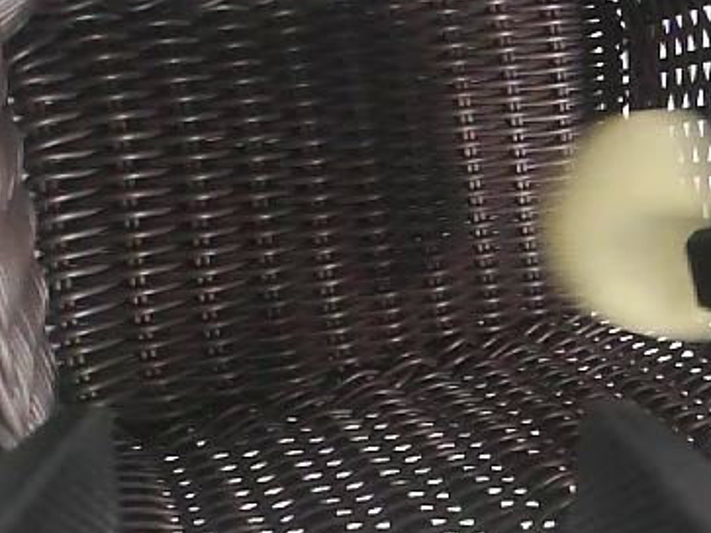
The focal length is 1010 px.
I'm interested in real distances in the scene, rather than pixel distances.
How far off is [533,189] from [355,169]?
0.068 m

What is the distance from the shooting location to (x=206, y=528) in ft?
0.793

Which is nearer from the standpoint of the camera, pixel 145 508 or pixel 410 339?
pixel 145 508

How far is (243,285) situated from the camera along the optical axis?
28.8 centimetres

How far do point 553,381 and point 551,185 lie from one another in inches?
2.72

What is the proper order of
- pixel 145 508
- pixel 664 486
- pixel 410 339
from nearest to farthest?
pixel 664 486, pixel 145 508, pixel 410 339

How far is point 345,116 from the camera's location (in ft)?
0.979

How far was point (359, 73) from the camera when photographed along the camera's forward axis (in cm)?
29.9

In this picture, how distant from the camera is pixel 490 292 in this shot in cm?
33.1

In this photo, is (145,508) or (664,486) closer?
(664,486)

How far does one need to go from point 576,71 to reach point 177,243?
0.483 ft

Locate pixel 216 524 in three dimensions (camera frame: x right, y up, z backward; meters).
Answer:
(-0.033, -0.061, -0.244)

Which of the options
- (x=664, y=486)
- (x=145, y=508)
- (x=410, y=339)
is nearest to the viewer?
(x=664, y=486)

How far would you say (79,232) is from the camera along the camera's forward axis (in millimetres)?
265

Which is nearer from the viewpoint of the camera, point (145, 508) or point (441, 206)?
point (145, 508)

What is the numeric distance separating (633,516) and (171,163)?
193 millimetres

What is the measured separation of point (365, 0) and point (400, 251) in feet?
0.250

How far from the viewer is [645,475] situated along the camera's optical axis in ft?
0.340

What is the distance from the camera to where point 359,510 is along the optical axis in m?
0.247

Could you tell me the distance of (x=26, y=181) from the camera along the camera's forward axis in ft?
0.841

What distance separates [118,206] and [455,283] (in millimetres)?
111

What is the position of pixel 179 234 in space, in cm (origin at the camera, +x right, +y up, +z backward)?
(-4.8, 0.9, -27.8)

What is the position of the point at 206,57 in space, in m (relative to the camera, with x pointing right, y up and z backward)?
(-0.041, 0.057, -0.276)
